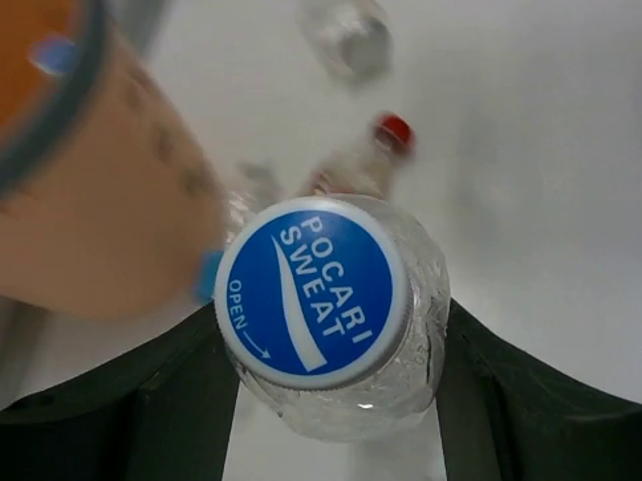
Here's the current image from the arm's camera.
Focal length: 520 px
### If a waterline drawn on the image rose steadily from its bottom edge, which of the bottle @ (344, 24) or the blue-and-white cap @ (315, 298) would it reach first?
the blue-and-white cap

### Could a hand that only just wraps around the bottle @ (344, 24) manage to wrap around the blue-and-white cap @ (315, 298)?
yes

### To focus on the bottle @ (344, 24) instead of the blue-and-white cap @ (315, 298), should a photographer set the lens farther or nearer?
farther

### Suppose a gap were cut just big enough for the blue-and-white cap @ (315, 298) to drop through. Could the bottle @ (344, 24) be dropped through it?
no

